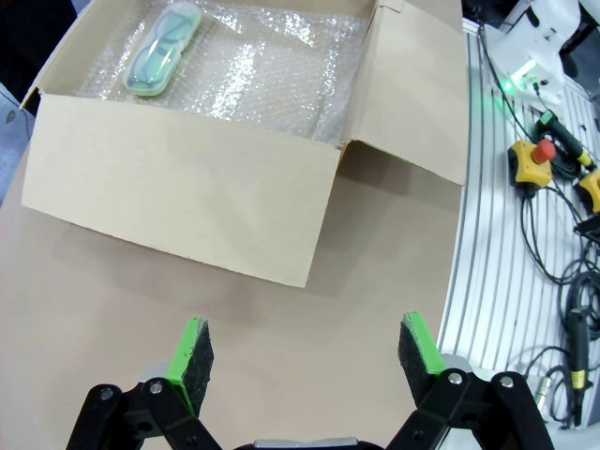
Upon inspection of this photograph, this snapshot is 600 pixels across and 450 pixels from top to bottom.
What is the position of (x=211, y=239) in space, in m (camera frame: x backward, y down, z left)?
(-0.298, 0.008, 0.079)

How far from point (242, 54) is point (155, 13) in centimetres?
17.6

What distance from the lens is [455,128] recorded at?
0.32 meters

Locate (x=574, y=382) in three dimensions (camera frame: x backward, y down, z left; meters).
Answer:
(-0.456, 0.297, -0.537)

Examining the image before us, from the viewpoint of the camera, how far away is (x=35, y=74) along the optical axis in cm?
79.6

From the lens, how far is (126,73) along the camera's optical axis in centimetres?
36.6

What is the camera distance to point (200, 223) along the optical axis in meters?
0.30

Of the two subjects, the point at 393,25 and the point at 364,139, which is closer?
the point at 364,139

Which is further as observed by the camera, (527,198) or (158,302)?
(527,198)

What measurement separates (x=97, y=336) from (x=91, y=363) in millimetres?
34

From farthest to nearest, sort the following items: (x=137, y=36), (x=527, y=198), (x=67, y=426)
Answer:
(x=527, y=198)
(x=137, y=36)
(x=67, y=426)

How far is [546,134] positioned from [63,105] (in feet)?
2.87

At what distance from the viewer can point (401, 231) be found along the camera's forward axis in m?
0.38

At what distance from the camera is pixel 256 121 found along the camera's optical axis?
388 millimetres

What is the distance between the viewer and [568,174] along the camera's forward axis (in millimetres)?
592

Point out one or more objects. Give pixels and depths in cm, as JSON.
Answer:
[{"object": "mint-green case", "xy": [161, 58], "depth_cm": 37.8}]

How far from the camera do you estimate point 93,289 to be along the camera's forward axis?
0.33 metres

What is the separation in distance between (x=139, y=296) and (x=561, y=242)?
2.505ft
